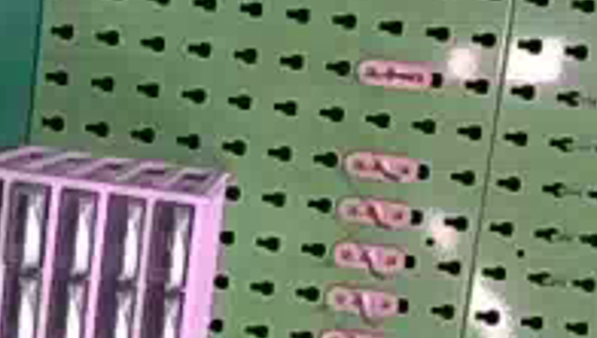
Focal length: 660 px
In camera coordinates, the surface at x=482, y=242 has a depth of 719 mm.
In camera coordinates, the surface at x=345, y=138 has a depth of 704 mm.
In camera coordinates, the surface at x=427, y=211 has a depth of 714 mm.
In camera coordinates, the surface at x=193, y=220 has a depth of 566 mm.
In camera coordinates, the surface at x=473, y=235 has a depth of 718 mm.
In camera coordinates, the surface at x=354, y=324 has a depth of 734 mm.
